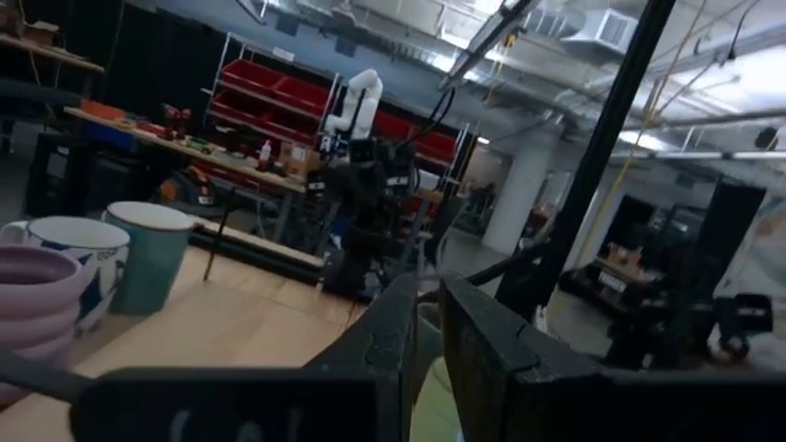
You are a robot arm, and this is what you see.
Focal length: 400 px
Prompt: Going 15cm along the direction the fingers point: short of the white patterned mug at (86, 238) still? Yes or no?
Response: Yes

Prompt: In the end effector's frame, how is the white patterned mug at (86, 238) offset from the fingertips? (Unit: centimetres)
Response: It's 31.4cm to the left, 8.9cm down and 26.0cm forward in the gripper's frame.

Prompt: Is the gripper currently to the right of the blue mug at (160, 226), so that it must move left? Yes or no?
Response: Yes

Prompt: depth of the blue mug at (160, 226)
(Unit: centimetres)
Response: It's roughly 45.4cm from the lens.

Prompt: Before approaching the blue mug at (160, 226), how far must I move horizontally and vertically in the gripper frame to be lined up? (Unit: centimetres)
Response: In the gripper's own frame, pointing the fingers straight at the blue mug at (160, 226) calls for a shift of 28.2cm to the left and 10.2cm down.

